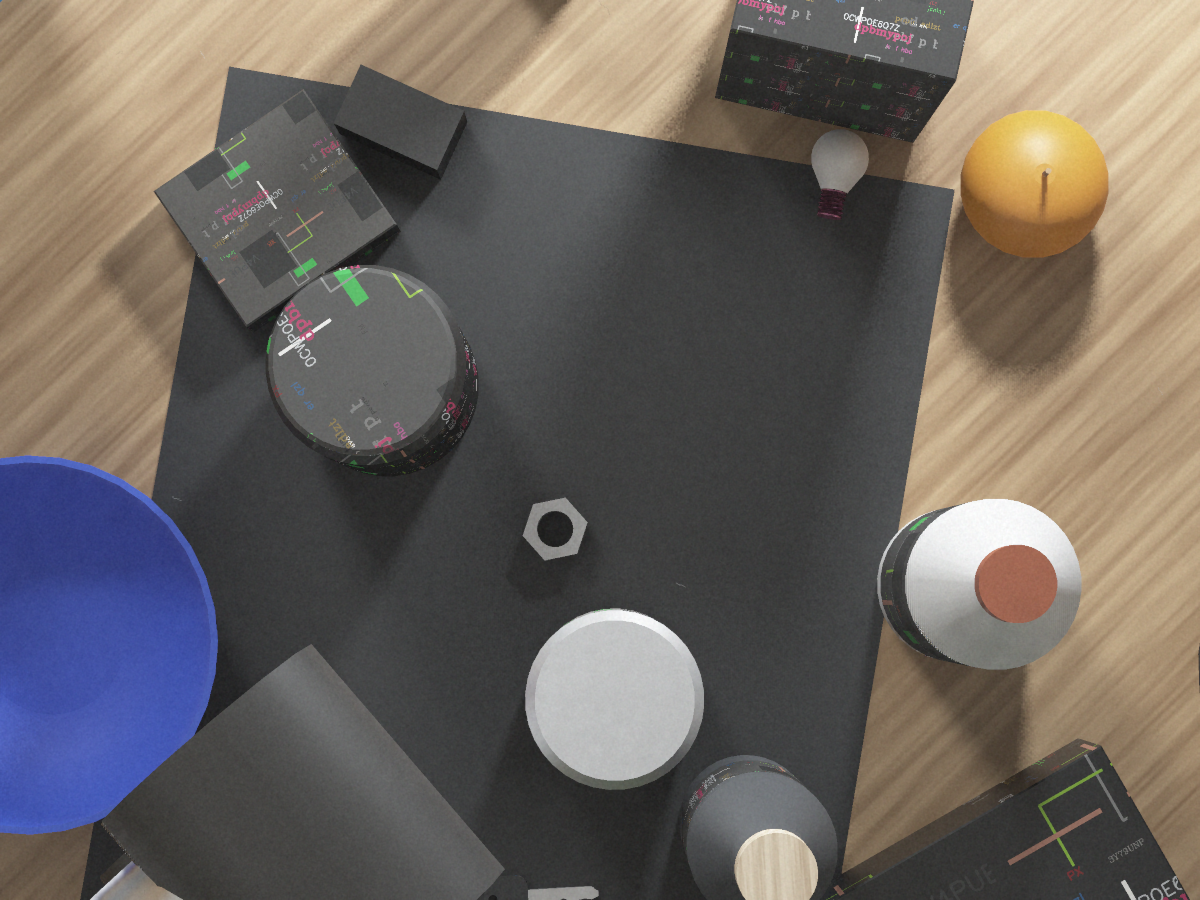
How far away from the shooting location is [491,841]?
1266 millimetres

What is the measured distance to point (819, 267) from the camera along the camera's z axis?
1278 mm

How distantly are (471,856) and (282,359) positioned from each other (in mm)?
390

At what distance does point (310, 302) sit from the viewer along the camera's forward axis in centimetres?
113.4

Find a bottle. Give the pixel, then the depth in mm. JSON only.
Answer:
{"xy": [980, 584], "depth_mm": 1072}

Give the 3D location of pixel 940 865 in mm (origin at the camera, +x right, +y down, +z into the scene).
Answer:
(146, 178, 1204)

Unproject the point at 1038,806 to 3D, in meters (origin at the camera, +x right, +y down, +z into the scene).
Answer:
(0.188, 0.153, 1.205)

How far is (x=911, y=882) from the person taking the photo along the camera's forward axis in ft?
3.949

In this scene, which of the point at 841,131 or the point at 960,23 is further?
the point at 841,131

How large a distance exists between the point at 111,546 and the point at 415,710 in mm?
155

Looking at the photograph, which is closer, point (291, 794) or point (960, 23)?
point (291, 794)

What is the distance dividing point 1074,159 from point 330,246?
0.329 m

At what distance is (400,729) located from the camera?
4.161 feet

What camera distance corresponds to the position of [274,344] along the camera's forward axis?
1133 mm

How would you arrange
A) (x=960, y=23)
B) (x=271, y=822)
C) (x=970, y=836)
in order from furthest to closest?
(x=970, y=836), (x=960, y=23), (x=271, y=822)

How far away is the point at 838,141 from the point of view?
1257 mm

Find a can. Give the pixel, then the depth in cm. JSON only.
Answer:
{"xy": [614, 699], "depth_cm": 115.9}

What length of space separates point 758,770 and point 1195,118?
371 millimetres

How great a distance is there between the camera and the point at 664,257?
1279 mm
